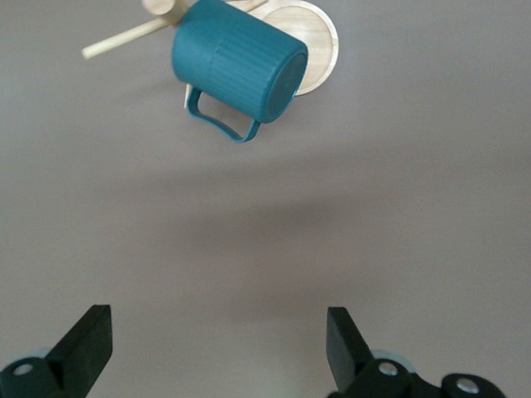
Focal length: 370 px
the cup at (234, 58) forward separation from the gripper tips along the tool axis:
15.7 cm
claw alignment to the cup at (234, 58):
Right: 0.2 cm / up: 14.8 cm
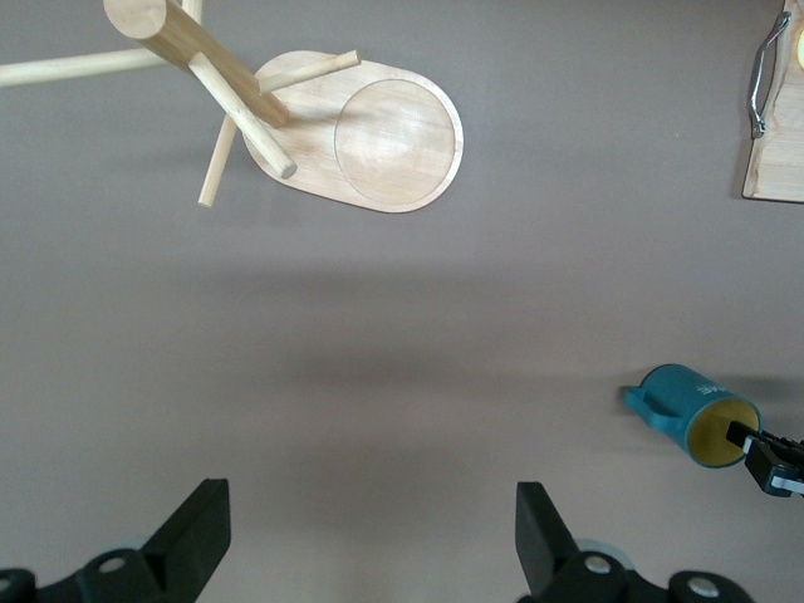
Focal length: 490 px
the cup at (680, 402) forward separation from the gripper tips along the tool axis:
33.0 cm
